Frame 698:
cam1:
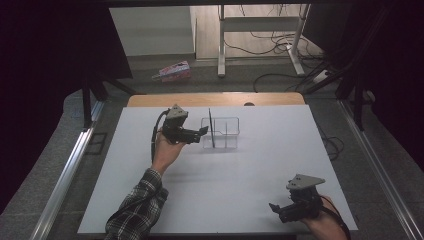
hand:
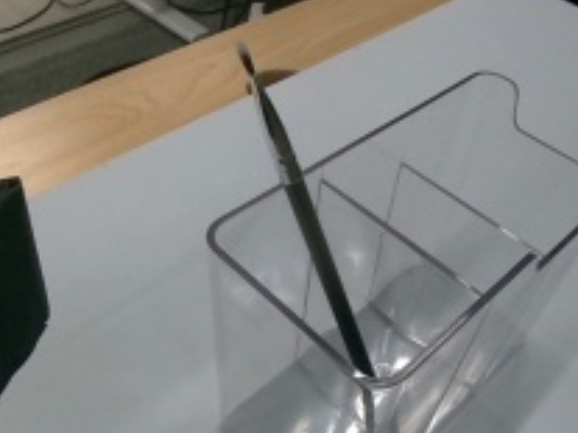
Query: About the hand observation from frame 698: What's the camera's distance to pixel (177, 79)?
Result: Seen from the camera, pixel (177, 79) lies at a depth of 42.1 centimeters.
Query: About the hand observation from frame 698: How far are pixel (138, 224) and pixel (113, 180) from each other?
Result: Pixel (138, 224) and pixel (113, 180) sit about 3.6 centimeters from each other.
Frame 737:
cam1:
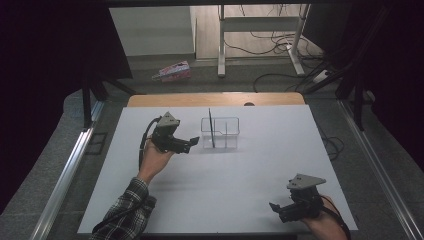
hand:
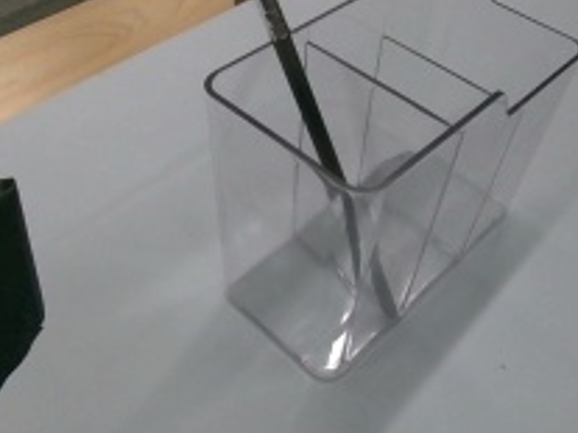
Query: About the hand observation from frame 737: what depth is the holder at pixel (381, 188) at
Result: From the lens, the holder at pixel (381, 188) is about 14.1 centimeters away.
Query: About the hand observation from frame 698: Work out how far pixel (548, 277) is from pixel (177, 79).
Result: As the crow flies, pixel (548, 277) to pixel (177, 79) is 30.1 centimeters.
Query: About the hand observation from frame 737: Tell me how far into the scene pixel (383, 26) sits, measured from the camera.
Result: The camera sees pixel (383, 26) at a depth of 22.1 centimeters.
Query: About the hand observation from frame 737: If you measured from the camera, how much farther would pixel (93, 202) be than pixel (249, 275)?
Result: Taking pixel (249, 275) as the reference, pixel (93, 202) is farther away by 6.0 centimeters.
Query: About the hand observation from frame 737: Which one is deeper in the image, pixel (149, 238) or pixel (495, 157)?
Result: Of pixel (495, 157) and pixel (149, 238), the more remote from the camera is pixel (149, 238).
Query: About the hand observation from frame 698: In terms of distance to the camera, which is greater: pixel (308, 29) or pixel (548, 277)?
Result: Measured from the camera, the farther of pixel (308, 29) and pixel (548, 277) is pixel (308, 29).
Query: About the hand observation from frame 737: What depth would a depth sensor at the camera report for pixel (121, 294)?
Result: The distance between the lens and pixel (121, 294) is 24.0 centimeters.
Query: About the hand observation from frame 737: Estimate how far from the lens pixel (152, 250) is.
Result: Along the camera's viewing axis, pixel (152, 250) is 25.5 centimeters out.
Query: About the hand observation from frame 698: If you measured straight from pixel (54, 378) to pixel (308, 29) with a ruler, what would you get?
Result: The real-world distance between pixel (54, 378) and pixel (308, 29) is approximately 34.7 centimeters.
